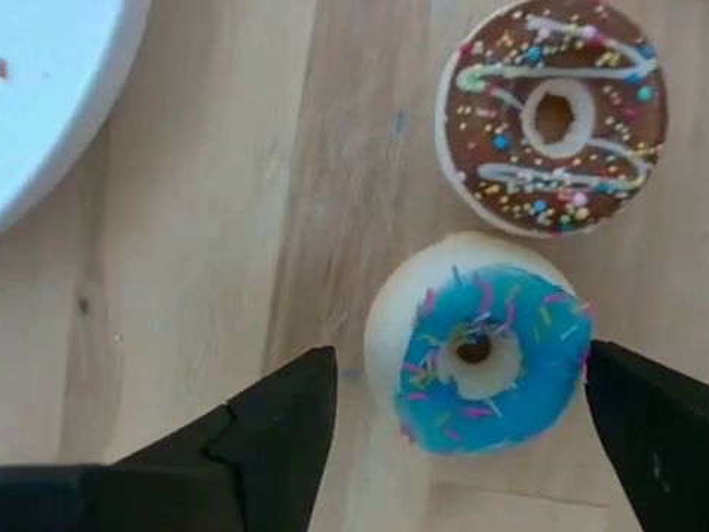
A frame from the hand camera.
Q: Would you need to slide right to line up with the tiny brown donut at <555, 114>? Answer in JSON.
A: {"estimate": true}
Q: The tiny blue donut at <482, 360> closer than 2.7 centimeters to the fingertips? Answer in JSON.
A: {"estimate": true}
